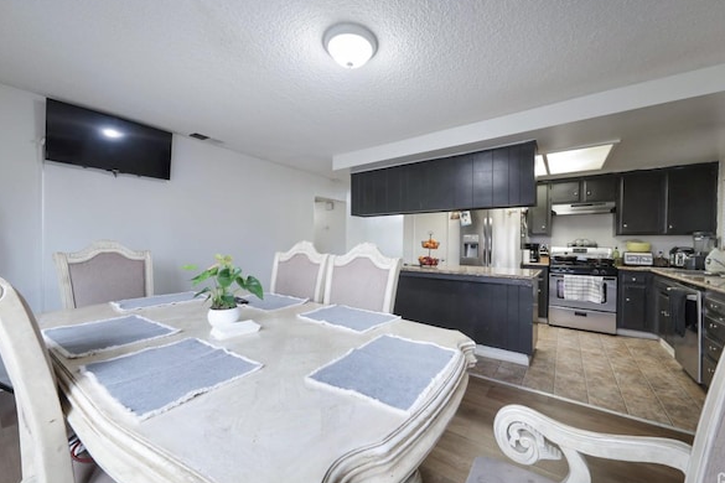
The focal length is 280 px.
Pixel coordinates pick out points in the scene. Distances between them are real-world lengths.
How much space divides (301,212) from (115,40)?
10.0 ft

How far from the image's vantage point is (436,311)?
10.3 feet

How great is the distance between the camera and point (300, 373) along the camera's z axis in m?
0.83

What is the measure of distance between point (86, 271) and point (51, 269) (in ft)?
3.13

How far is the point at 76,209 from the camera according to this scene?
2545 mm

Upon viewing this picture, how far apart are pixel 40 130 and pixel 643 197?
21.7 feet

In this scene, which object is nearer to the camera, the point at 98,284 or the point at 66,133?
the point at 98,284

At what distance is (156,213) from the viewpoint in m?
3.04

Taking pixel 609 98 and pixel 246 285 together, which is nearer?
pixel 246 285

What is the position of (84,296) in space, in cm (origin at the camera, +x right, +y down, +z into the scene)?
(-177, 35, 186)

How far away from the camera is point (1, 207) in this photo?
2225 mm

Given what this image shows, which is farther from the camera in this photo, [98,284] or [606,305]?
[606,305]

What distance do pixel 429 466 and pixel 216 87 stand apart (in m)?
2.82

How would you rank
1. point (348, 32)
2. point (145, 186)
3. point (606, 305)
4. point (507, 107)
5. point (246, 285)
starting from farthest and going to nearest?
point (606, 305) > point (145, 186) > point (507, 107) > point (348, 32) > point (246, 285)

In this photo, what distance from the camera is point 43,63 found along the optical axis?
194cm

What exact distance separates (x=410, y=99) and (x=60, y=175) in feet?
9.84

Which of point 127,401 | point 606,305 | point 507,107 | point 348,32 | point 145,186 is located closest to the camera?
point 127,401

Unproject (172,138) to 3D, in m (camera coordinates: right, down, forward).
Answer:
(-2.04, -1.12, 3.14)

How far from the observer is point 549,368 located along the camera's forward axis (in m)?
2.55

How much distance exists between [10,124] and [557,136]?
448 cm

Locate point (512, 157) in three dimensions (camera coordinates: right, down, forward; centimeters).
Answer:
(148, -82, 275)

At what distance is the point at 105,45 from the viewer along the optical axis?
1.73 meters

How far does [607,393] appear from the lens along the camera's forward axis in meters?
2.11
